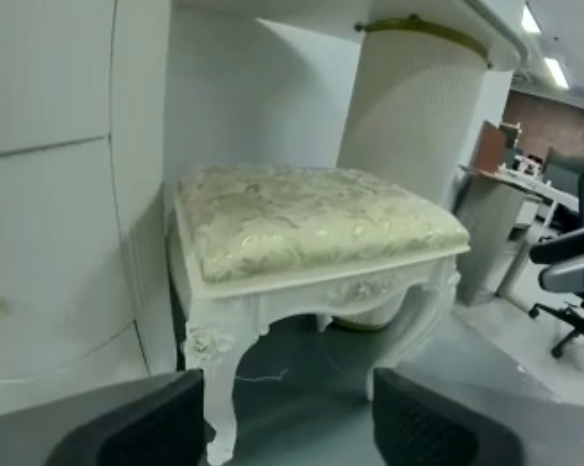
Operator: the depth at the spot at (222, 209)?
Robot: approx. 244 millimetres
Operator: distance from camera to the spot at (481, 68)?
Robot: approx. 440 millimetres
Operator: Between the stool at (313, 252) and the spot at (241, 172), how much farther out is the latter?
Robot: approx. 139 millimetres
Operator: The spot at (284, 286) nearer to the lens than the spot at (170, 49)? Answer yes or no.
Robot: yes
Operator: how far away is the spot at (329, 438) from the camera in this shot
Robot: approx. 453 millimetres
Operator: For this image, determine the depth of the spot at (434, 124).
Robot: approx. 482 millimetres
